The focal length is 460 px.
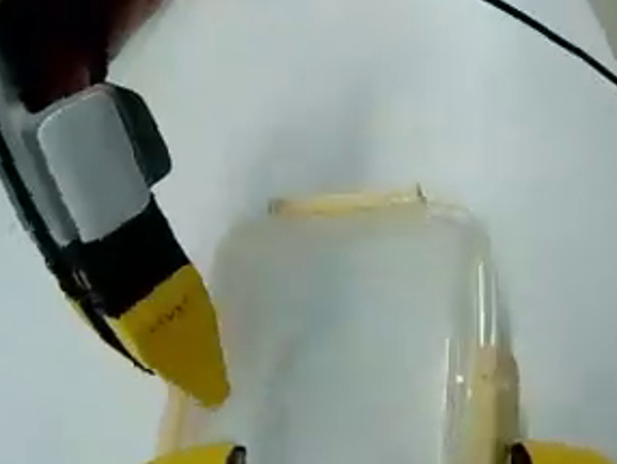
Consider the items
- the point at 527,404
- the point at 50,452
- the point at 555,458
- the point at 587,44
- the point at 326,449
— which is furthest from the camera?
the point at 50,452

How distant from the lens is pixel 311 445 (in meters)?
0.20

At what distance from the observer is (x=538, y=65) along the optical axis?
0.839 feet

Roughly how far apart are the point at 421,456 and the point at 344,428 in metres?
0.04

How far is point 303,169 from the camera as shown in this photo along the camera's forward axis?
294 mm

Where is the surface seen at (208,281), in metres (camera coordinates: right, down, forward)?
(-0.064, 0.031, 0.285)

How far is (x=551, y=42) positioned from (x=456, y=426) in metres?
0.25

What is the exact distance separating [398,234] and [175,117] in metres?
0.26

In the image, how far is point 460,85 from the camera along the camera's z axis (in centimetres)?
27.4

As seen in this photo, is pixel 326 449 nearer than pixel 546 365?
No

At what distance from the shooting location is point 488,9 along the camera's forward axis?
0.989 feet

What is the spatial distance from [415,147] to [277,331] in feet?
0.43

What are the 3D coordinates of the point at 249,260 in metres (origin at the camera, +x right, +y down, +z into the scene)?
(-0.036, 0.017, 0.277)

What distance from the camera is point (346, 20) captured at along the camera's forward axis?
14.41 inches

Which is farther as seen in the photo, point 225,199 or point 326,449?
point 225,199

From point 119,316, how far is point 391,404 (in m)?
0.13

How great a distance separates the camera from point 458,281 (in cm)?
21.3

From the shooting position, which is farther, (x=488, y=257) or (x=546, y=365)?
(x=488, y=257)

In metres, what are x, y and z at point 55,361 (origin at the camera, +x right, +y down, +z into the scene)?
(-0.212, 0.101, 0.322)

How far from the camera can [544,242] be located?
202mm

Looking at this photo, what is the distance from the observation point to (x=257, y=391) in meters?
0.23

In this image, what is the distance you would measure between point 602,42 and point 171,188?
13.11 inches

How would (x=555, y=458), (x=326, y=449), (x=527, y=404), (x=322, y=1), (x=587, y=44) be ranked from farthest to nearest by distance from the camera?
(x=322, y=1) > (x=587, y=44) > (x=326, y=449) > (x=527, y=404) > (x=555, y=458)
